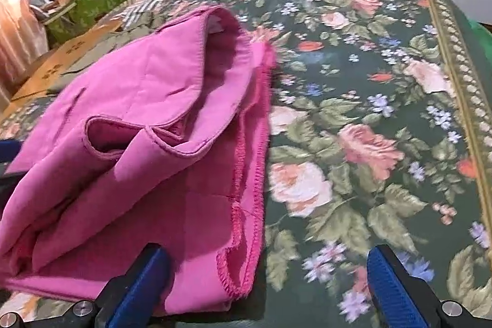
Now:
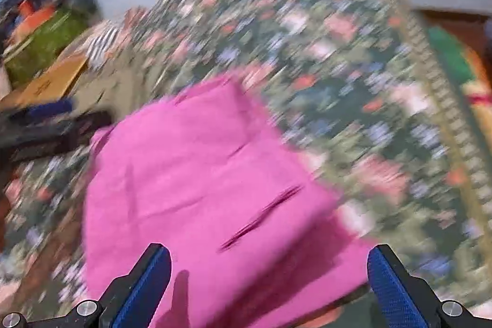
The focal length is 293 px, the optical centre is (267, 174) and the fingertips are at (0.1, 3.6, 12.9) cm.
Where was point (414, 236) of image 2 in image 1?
[403, 223]
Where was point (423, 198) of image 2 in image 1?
[425, 182]
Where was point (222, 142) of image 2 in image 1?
[170, 78]
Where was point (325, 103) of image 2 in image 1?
[328, 67]
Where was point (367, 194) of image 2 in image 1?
[349, 160]
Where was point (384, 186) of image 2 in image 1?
[374, 156]
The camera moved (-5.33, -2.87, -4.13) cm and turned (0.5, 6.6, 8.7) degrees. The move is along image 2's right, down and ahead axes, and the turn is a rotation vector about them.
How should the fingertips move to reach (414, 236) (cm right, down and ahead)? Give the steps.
Same point in image 1: (403, 223)
Lens distortion: too large to triangulate
Depth by eye ≈ 20.1 cm
Right of the camera ≈ 11.3 cm
Down from the camera ≈ 4.8 cm
From the fingertips = (right, down, depth) - fingertips = (11.3, 4.8, 20.1) - (0.1, 3.6, 12.9) = (11.2, 1.2, 7.2) cm
Is that point where the fingertips would close? no
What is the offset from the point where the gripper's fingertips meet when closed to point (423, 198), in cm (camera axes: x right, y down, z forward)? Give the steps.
Same point in image 1: (425, 182)
Lens distortion: too large to triangulate
Depth by eye ≈ 23.1 cm
Right of the camera ≈ 13.7 cm
Down from the camera ≈ 2.1 cm
From the fingertips = (right, down, depth) - fingertips = (13.7, 2.1, 23.1) - (0.1, 3.6, 12.9) = (13.6, -1.5, 10.2) cm
Is that point where the fingertips would close? no
